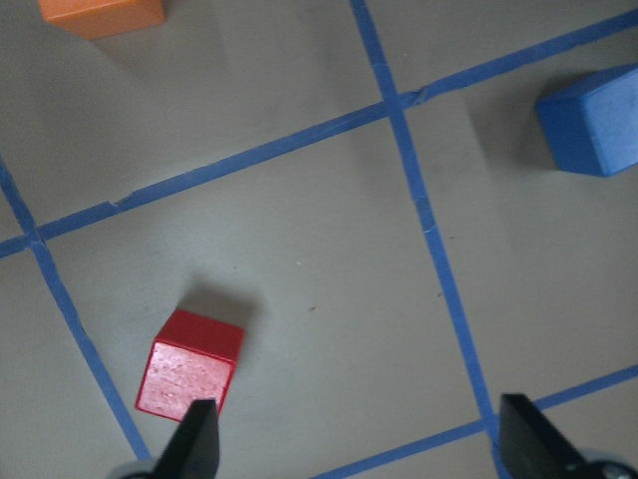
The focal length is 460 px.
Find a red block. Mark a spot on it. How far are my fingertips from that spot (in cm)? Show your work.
Where the fingertips would meet: pixel (355, 406), depth ≈ 16.0 cm
Red block: pixel (193, 356), depth ≈ 27.2 cm
Forward = object depth - fingertip depth = 27.2 - 16.0 = 11.2 cm
Right of the fingertips ≈ -8.6 cm
Down from the fingertips ≈ 1.1 cm
Total distance = sqrt(forward^2 + right^2 + down^2) = sqrt(11.2^2 + (-8.6)^2 + 1.1^2) = 14.2 cm
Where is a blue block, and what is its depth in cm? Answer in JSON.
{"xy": [590, 117], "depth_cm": 25.0}
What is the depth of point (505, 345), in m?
0.33
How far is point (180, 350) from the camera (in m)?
0.27
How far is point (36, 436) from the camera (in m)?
0.33
